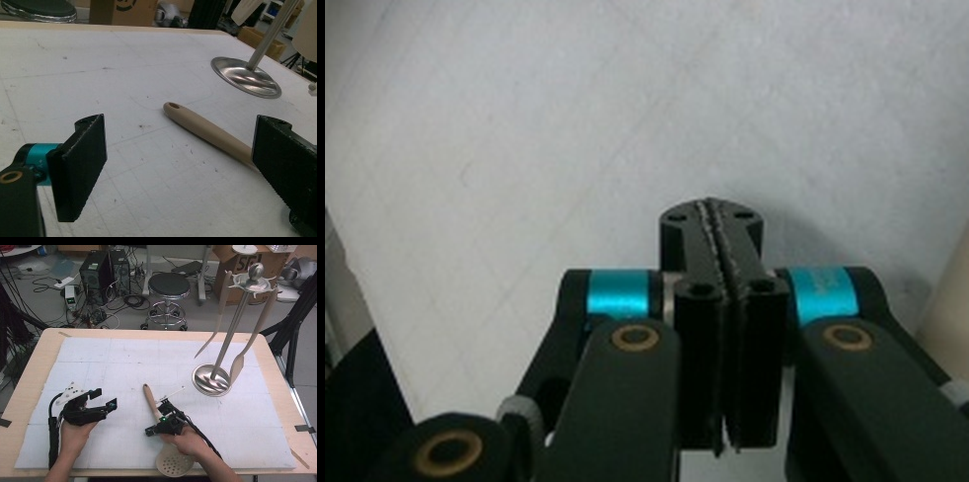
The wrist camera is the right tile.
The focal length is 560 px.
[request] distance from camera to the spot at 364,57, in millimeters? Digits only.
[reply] 204
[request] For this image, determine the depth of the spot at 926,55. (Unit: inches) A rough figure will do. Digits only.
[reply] 4
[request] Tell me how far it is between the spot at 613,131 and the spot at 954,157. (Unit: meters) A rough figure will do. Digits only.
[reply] 0.07
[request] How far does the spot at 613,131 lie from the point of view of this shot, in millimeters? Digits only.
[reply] 130
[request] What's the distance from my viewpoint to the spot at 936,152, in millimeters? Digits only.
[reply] 90
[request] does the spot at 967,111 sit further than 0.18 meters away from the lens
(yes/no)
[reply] No
